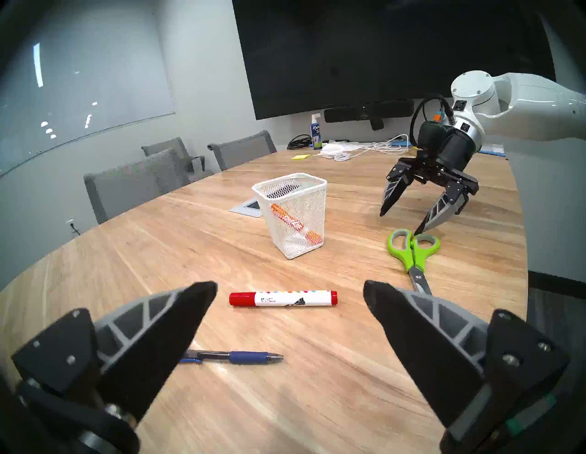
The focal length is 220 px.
**Checking: how far is the pen near (241,357) from my camera right now? No need to be exact.**
209 mm

**Measure how far pixel (317,311) and the pen near (241,357) are from each other. No need to be exact.**
99 mm

**What is the depth value of pixel (195,110)? No need to be exact.**
2109 mm

**Checking: how far is pixel (321,369) from my camera right now? No need to be exact.**
196 mm

**What's the distance to pixel (240,321) from the camera position? No need to be exact.**
262 mm

**What distance is there between pixel (164,218) and pixel (320,5)? No need to be exact.**
1228 mm

